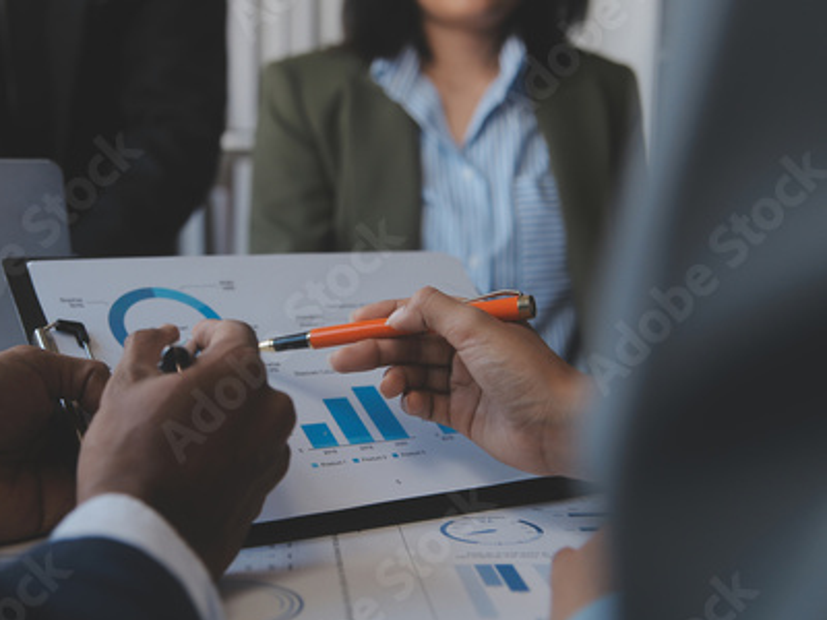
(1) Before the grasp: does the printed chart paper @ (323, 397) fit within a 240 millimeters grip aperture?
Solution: Yep
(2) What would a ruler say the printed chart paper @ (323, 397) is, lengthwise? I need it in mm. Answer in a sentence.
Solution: I make the printed chart paper @ (323, 397) about 323 millimeters.
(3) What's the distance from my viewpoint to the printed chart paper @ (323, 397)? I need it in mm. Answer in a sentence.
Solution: The camera is 650 millimeters from the printed chart paper @ (323, 397).
